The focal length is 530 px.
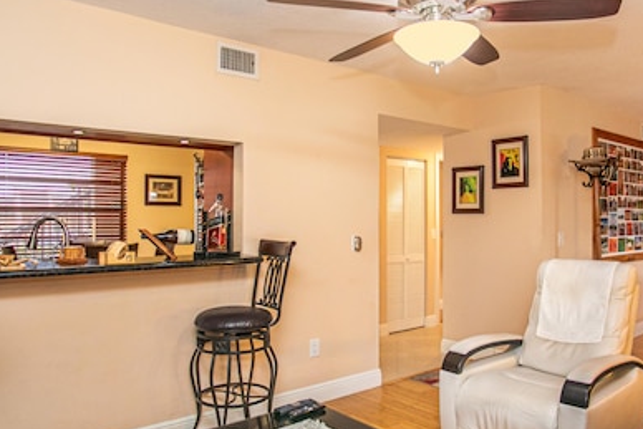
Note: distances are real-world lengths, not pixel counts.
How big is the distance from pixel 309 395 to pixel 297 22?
95.6 inches

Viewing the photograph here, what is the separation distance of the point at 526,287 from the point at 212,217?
263cm

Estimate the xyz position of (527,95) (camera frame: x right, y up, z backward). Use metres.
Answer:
(1.74, 1.00, -4.34)

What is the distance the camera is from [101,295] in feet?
9.63

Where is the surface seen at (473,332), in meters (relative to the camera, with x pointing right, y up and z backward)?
(1.40, -1.08, -4.69)

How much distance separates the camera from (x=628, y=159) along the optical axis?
17.8 feet

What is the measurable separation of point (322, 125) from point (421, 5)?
1.76 meters

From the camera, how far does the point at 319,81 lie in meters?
3.79

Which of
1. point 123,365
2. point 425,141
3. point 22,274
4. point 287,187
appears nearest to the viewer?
point 22,274

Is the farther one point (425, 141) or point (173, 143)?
point (425, 141)

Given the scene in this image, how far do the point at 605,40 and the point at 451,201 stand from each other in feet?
6.71

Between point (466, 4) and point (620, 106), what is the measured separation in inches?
150

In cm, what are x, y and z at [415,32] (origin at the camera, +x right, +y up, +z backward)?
(34, 66, -190)

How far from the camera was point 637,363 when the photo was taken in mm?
2441

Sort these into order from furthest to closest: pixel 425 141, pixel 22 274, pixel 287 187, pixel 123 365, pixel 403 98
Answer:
pixel 425 141 → pixel 403 98 → pixel 287 187 → pixel 123 365 → pixel 22 274

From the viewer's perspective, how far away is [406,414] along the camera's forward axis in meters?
3.38

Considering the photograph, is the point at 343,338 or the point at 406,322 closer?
the point at 343,338

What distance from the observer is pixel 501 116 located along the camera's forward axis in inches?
179

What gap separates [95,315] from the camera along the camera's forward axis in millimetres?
2911

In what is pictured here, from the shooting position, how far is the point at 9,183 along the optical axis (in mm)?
3281

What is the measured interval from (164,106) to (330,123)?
1199mm

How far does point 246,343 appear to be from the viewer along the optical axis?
11.5 feet

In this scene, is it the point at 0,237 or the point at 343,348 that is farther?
the point at 343,348
